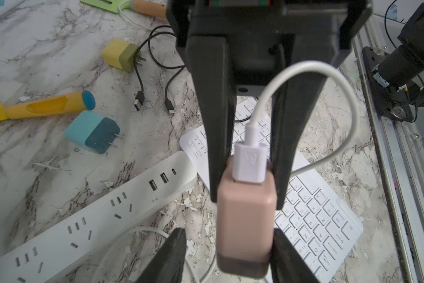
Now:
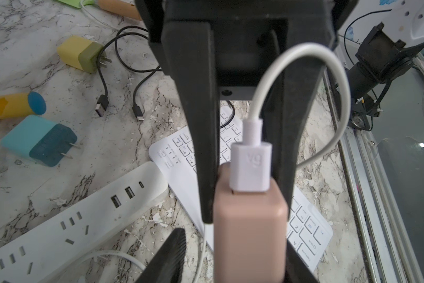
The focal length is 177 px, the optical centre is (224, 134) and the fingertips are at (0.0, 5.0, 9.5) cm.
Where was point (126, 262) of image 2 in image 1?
[162, 238]
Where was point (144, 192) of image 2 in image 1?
[176, 178]
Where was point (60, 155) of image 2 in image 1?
[107, 144]
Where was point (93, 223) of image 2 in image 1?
[135, 202]
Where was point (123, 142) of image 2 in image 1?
[157, 133]
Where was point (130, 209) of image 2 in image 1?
[165, 193]
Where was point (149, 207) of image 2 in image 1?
[181, 192]
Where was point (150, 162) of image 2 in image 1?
[181, 151]
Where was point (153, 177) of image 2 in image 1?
[184, 165]
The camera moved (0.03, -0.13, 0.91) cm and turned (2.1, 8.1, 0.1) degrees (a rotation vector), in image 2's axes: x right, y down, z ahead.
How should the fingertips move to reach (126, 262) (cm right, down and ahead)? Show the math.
In image 1: (162, 238)
Lens distortion: small
Without the rotation = (162, 238) rotated by (-2.1, -8.1, -0.1) degrees = (131, 254)
Parallax in y = 254 - 262 = -8 px, too small to triangulate
Depth ~ 18.0 cm
Right of the camera ~ -10.0 cm
Down from the camera ~ 12.2 cm
From the fingertips = (right, down, depth) - fingertips = (-10.0, 12.2, 18.0) - (0.0, 5.0, 9.5) = (-10.0, 7.2, 8.5) cm
Would closing now pinch that exact spot? no
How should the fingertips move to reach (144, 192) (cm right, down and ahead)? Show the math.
In image 1: (176, 178)
Lens distortion: small
Without the rotation = (176, 178) rotated by (-2.1, -8.1, -0.1) degrees = (147, 188)
Parallax in y = 188 - 192 = -4 px, too small to triangulate
Depth ~ 19.1 cm
Right of the camera ~ -8.7 cm
Down from the camera ~ 5.8 cm
From the fingertips = (right, down, depth) - fingertips = (-8.7, 5.8, 19.1) - (0.0, 5.0, 9.5) = (-8.7, 0.8, 9.6) cm
Would closing now pinch that exact spot? no
